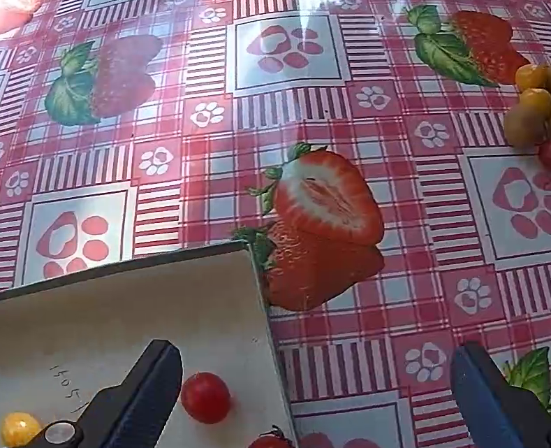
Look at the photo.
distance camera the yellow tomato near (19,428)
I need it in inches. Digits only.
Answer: 6.3
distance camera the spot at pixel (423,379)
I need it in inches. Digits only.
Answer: 7.0
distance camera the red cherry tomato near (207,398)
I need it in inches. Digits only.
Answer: 6.6
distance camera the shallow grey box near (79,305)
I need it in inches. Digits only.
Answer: 7.5
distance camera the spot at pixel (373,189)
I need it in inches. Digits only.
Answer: 8.6
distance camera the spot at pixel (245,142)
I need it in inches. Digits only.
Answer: 9.3
